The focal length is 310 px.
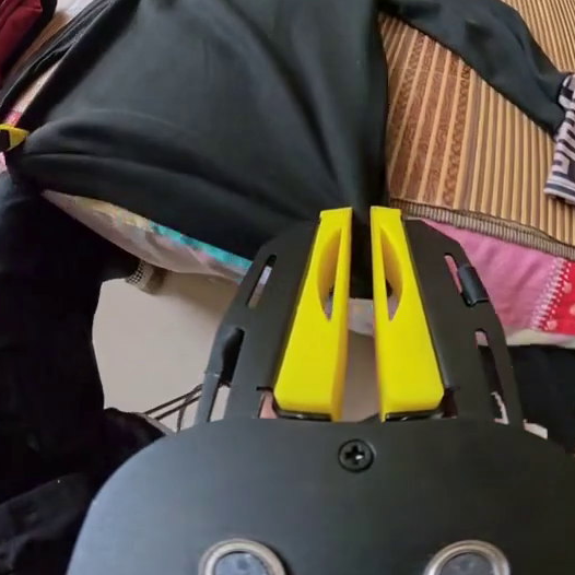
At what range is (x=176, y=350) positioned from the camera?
917 millimetres

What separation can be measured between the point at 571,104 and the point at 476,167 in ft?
0.343

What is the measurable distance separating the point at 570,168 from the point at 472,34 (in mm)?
168

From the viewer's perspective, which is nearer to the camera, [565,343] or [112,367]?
[565,343]

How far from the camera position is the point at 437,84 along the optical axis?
21.0 cm

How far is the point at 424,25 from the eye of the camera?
0.212 metres

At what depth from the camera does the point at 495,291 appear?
0.191 meters

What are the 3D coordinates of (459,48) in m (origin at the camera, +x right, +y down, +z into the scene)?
(0.157, -0.223, 0.199)

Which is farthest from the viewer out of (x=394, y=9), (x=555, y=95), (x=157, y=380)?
(x=157, y=380)

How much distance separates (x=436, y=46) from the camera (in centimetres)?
21.6

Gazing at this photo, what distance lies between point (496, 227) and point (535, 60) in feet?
0.604

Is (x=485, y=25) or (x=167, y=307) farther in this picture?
(x=167, y=307)

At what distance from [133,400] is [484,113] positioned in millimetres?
1140

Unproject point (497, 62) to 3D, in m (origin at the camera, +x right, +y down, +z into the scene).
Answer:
(0.189, -0.203, 0.185)

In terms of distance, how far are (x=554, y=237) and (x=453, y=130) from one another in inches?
4.72

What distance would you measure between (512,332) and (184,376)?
0.884m

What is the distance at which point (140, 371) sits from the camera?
0.949 meters

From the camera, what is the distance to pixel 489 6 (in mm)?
183

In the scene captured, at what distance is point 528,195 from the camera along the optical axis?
0.582ft

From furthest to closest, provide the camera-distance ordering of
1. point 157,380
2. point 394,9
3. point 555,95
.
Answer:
1. point 157,380
2. point 394,9
3. point 555,95

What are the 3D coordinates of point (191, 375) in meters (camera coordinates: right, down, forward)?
(-0.287, 0.264, 0.905)

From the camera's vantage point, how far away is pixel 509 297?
7.43 inches

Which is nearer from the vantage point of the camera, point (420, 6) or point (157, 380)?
point (420, 6)
